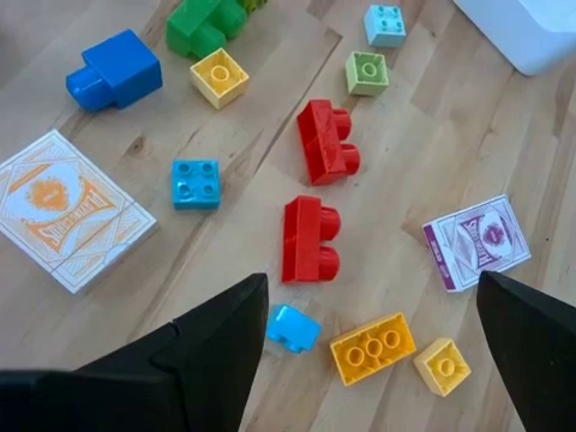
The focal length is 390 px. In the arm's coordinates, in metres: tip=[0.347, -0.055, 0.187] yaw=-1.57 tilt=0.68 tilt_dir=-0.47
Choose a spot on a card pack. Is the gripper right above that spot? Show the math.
Card pack: at (478, 243)
Going straight down, the gripper lands at: (263, 306)
Offset right in the picture ≈ 0.187 m
Offset up in the picture ≈ 0.056 m
Picture right, in the arm's axes = (cos(yaw), sin(yaw)) = (cos(-1.57), sin(-1.57)) = (0.001, -1.000)
Picture up, in the arm's axes = (-sin(yaw), cos(yaw)) = (1.000, 0.001)
Move = offset right * picture right + offset up * picture up = 0.187 * (0.001, -1.000) + 0.056 * (1.000, 0.001) = (0.056, -0.187) m
Goal = tip + move = (0.347, -0.055) + (0.056, -0.187) = (0.403, -0.242) m
Length of the move = sqrt(0.056^2 + (-0.187)^2) = 0.195 m
Lined up (within 0.02 m)? 0.195 >= 0.02, so no
